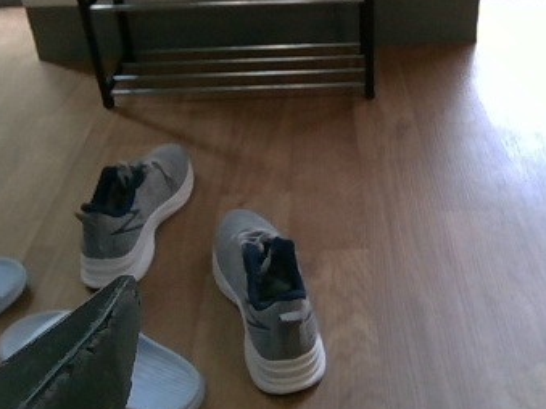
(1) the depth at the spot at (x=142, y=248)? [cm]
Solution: 86.2 cm.
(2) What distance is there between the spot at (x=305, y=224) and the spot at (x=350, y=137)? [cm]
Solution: 24.5 cm.
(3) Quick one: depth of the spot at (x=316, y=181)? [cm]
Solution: 101.4 cm.
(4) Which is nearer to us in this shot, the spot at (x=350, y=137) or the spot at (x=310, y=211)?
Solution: The spot at (x=310, y=211).
